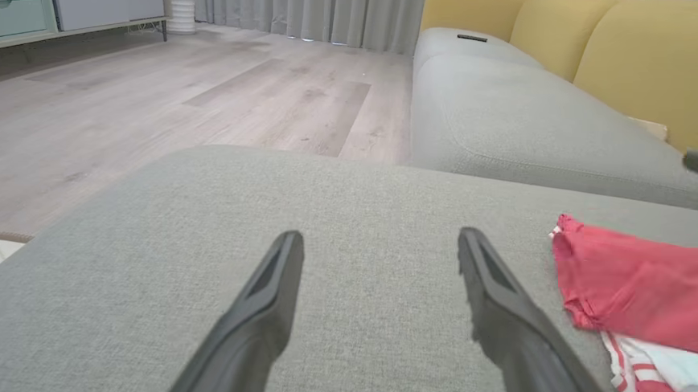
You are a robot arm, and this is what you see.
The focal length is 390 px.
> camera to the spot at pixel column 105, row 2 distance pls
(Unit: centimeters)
Maybe 218.4 centimeters.
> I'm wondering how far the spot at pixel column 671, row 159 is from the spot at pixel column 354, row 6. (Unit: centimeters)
I get 340.3 centimeters.
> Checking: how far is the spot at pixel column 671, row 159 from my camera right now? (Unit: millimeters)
Somewhere near 714 millimeters.
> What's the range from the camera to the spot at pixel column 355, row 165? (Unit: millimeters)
It's about 491 millimeters away.
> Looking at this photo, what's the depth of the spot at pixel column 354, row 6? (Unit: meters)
That's 3.627 meters.
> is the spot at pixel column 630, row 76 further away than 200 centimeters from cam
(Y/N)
N
